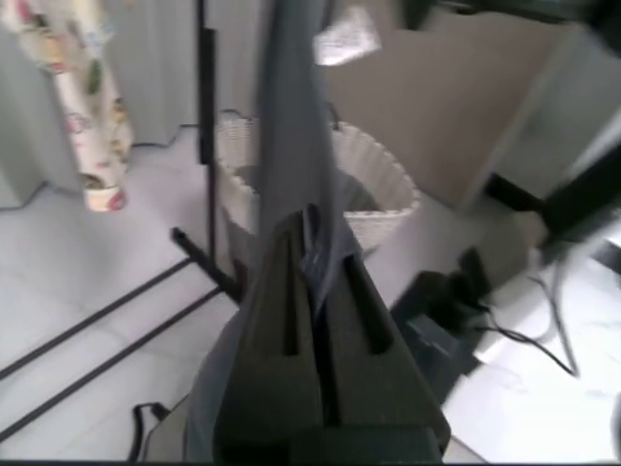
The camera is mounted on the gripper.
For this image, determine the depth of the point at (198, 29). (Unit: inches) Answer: It's about 28.7 in away.
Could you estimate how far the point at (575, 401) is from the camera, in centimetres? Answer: Depth: 121.2 cm.
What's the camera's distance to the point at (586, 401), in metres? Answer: That's 1.220 m.
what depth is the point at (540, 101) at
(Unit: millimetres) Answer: 1450 mm, roughly.
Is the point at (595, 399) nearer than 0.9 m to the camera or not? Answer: no
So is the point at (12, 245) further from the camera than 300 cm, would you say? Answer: no
